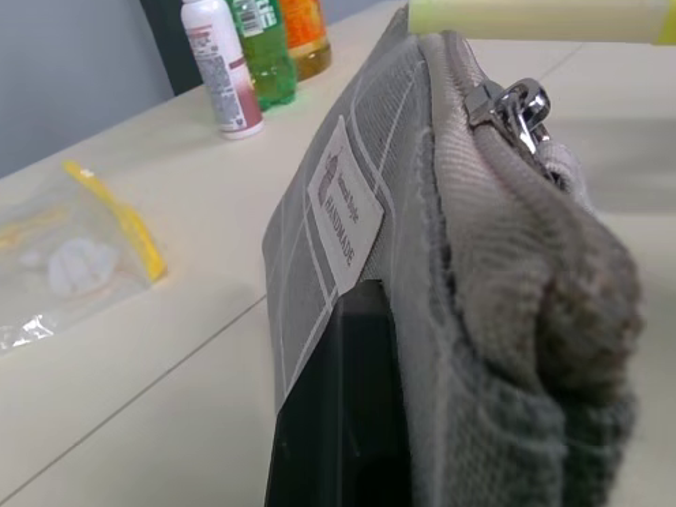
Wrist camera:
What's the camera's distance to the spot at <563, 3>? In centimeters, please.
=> Approximately 16 cm.
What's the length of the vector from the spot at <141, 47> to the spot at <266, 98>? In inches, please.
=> Approximately 19 in.
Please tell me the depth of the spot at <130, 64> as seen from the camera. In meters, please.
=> Approximately 0.86 m.
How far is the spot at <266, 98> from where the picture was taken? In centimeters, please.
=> Approximately 50 cm.
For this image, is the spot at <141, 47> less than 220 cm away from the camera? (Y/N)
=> Y.
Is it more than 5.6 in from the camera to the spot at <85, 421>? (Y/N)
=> Y.
